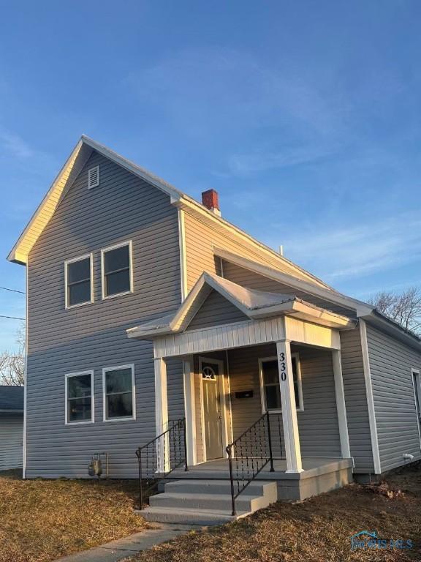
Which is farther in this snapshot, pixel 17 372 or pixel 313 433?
pixel 17 372

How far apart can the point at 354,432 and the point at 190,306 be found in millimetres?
4329

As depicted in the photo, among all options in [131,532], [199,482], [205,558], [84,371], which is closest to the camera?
[205,558]

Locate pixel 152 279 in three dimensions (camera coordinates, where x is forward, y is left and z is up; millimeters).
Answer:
(13234, 1365, 26)

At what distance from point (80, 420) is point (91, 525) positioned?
5.82 m

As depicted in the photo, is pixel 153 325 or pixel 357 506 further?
pixel 153 325

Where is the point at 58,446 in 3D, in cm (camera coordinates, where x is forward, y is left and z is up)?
(1448, 392, -425)

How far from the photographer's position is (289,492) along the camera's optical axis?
9.13 m

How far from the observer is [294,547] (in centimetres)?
655

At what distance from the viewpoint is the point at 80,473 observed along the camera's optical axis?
45.4ft

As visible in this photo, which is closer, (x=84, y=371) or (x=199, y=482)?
(x=199, y=482)

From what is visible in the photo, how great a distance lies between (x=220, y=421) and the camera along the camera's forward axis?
12812 millimetres

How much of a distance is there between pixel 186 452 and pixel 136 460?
7.47 feet

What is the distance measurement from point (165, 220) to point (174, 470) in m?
5.63

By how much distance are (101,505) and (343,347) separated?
5.83 m

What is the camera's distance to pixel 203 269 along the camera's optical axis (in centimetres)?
1341

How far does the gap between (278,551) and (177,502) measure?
10.5 ft

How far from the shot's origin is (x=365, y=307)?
38.0ft

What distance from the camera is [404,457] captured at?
13156 millimetres

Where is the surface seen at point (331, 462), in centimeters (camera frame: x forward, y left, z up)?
(1073, -231, -345)

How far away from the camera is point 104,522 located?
8703 millimetres

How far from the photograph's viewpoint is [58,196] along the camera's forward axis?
15.6 m

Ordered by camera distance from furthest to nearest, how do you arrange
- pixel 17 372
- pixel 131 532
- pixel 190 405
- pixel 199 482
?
pixel 17 372, pixel 190 405, pixel 199 482, pixel 131 532
